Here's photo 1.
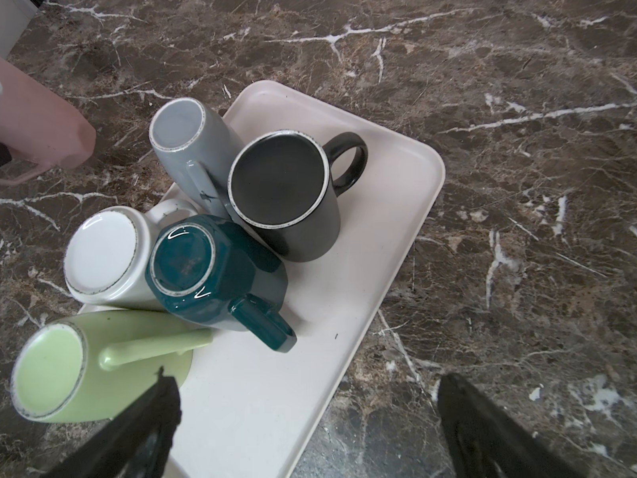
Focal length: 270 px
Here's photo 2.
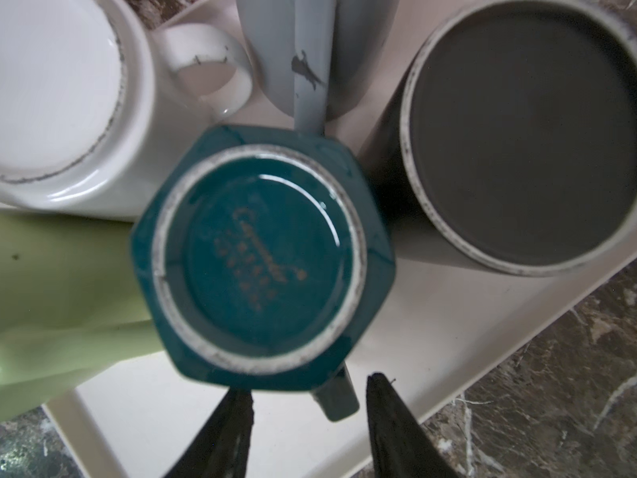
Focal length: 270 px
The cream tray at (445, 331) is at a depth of 6.9 inches.
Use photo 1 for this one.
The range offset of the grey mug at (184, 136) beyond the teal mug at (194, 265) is 1.8 inches.
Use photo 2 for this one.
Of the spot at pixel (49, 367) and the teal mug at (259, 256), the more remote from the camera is the spot at pixel (49, 367).
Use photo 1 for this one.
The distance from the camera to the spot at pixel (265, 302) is 8.5 inches.
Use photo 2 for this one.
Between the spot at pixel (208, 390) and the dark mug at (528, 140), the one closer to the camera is the dark mug at (528, 140).
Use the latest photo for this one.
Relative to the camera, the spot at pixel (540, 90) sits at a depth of 3.1 inches.
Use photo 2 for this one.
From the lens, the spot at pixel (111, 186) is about 3.7 inches away.
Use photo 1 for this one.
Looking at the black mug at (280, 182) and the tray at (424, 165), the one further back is the tray.
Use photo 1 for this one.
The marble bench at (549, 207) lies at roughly 10.3 inches from the camera.
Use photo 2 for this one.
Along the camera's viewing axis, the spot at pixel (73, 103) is 3.4 inches out.
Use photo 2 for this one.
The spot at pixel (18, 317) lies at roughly 3.2 inches from the camera.
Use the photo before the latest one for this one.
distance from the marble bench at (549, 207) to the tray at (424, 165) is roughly 4.7 inches
